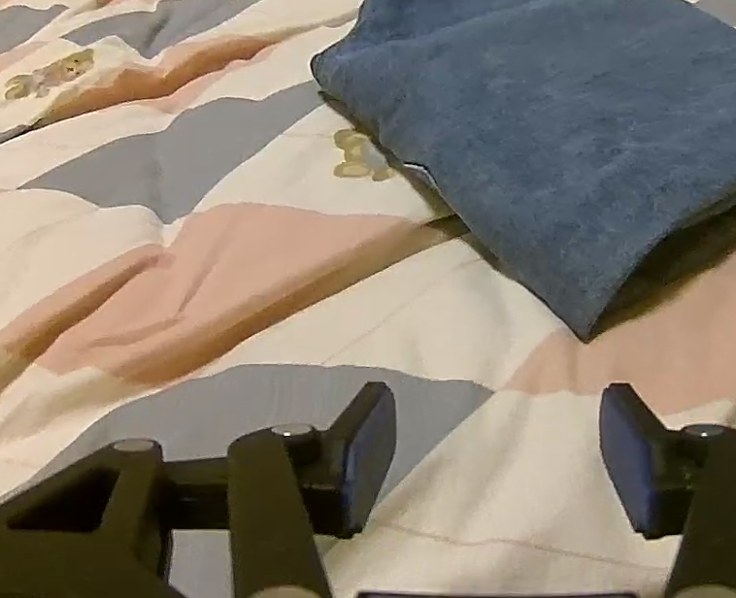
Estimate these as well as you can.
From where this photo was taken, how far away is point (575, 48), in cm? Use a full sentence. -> Point (575, 48) appears at a camera distance of 40.0cm.
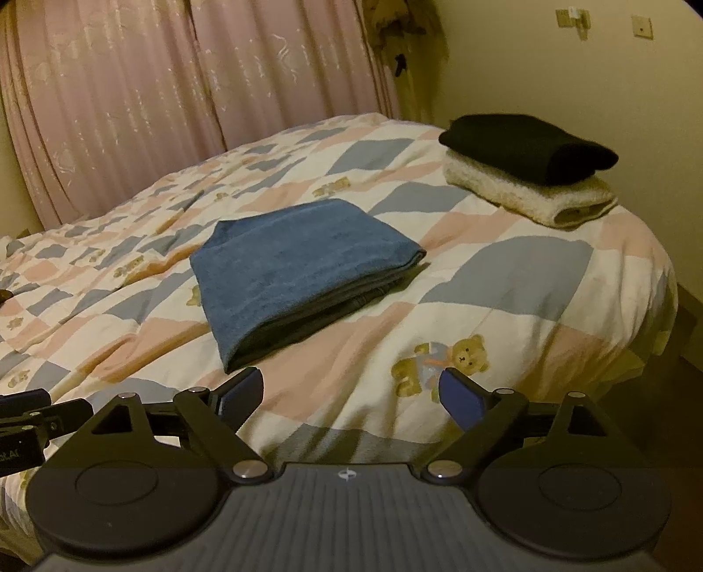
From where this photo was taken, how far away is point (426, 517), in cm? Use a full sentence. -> Point (426, 517) appears at a camera distance of 4.5cm.
